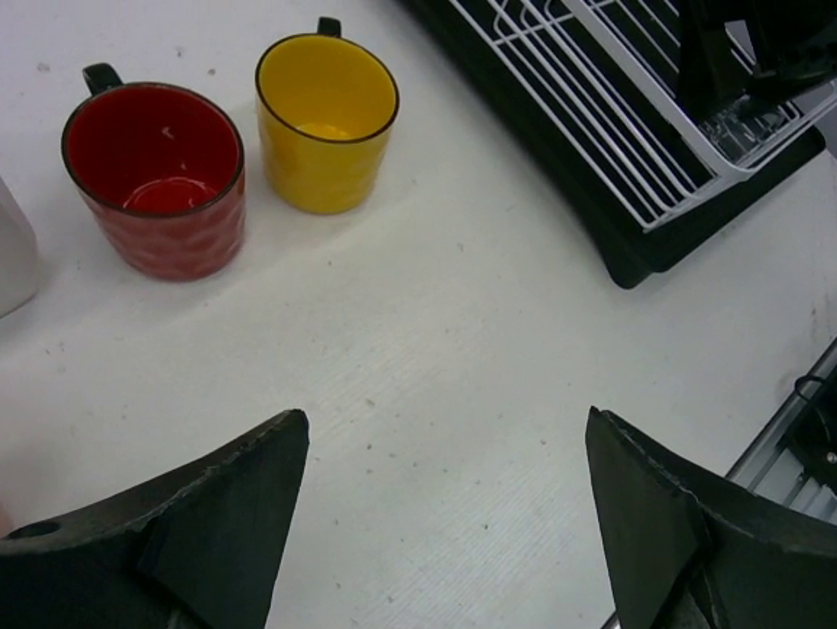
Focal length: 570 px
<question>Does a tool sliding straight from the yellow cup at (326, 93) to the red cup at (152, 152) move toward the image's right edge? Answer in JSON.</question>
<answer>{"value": "no"}</answer>
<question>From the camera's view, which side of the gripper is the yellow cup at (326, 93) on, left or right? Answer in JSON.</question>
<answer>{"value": "left"}</answer>
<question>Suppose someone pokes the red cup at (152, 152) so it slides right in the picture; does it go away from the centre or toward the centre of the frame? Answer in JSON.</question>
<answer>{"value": "toward the centre"}</answer>
